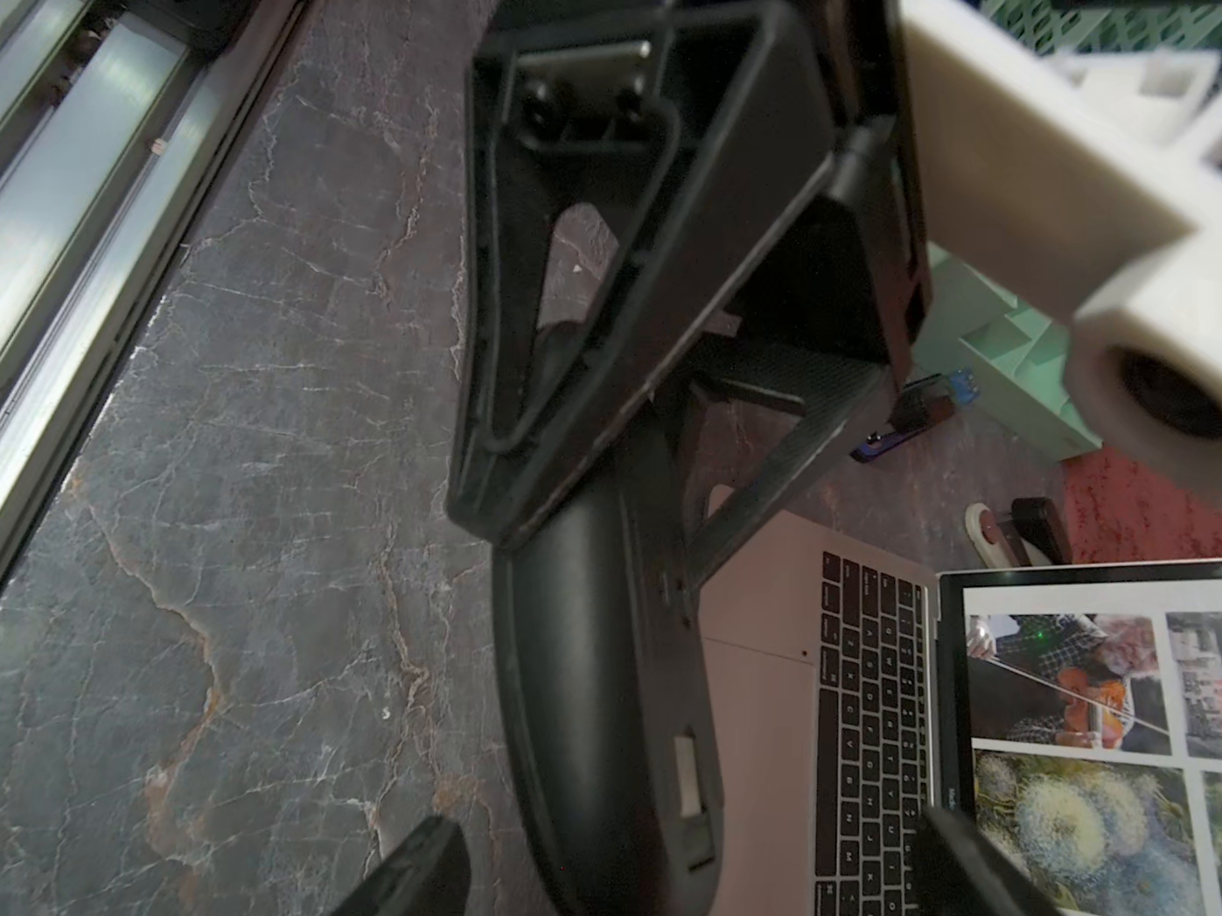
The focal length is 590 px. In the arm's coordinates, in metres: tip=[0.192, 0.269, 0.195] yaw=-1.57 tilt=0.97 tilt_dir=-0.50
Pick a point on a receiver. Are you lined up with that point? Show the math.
Receiver: pixel (687, 779)
Where the gripper would land if lowered straight down: (688, 848)
Error right in the image ≈ -0.001 m
Error up in the image ≈ 0.010 m
Image right, in the arm's axes = (cos(yaw), sin(yaw)) = (cos(-1.57), sin(-1.57)) = (0.001, -1.000)
Image up, in the arm's axes = (-sin(yaw), cos(yaw)) = (1.000, 0.001)
Move = error right * image right + error up * image up = -0.001 * (0.001, -1.000) + 0.010 * (1.000, 0.001) = (0.010, 0.001) m
New position = tip + move = (0.192, 0.269) + (0.010, 0.001) = (0.202, 0.270) m
Length of the move = sqrt(0.010^2 + 0.001^2) = 0.010 m
Lined up (within 0.02 m)? 0.010 < 0.02, so yes
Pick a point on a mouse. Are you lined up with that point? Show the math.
Mouse: pixel (609, 727)
Where the gripper would land if lowered straight down: (688, 848)
Error right in the image ≈ -0.019 m
Error up in the image ≈ 0.017 m
Image right, in the arm's axes = (cos(yaw), sin(yaw)) = (cos(-1.57), sin(-1.57)) = (0.001, -1.000)
Image up, in the arm's axes = (-sin(yaw), cos(yaw)) = (1.000, 0.001)
Move = error right * image right + error up * image up = -0.019 * (0.001, -1.000) + 0.017 * (1.000, 0.001) = (0.017, 0.019) m
New position = tip + move = (0.192, 0.269) + (0.017, 0.019) = (0.209, 0.288) m
Length of the move = sqrt(0.017^2 + 0.019^2) = 0.025 m
Lined up (within 0.02 m)? 0.025 >= 0.02, so no
